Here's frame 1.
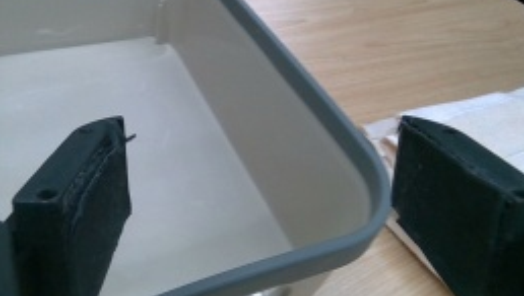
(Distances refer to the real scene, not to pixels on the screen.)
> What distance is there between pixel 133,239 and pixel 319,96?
0.123 meters
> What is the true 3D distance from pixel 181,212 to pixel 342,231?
0.094 meters
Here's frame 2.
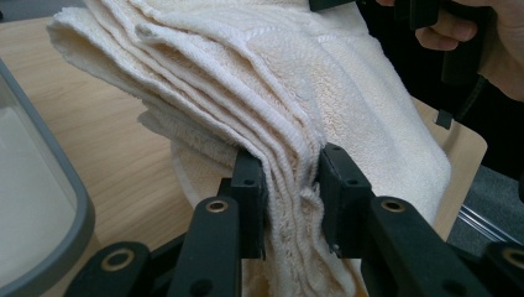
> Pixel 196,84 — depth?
0.082 meters
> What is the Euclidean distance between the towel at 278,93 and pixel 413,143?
0.099 meters
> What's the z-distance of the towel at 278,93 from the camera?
0.089 meters
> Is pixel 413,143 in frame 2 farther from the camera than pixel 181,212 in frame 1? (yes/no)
no
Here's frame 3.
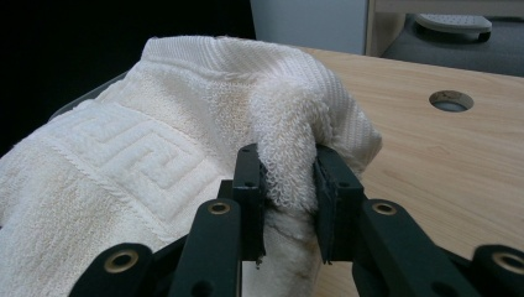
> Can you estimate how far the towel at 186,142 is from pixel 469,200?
0.264 meters
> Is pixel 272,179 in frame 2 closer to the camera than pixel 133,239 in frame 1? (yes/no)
yes
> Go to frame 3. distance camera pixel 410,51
1.548 meters
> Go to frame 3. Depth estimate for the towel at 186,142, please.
0.127 meters
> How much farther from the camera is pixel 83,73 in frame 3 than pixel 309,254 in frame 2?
0.855 meters
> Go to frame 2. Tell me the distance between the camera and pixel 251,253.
0.079 meters
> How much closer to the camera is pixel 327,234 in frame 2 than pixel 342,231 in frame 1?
0.120 meters
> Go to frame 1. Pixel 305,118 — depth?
0.220 meters
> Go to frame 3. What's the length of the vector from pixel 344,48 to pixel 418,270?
1.599 meters
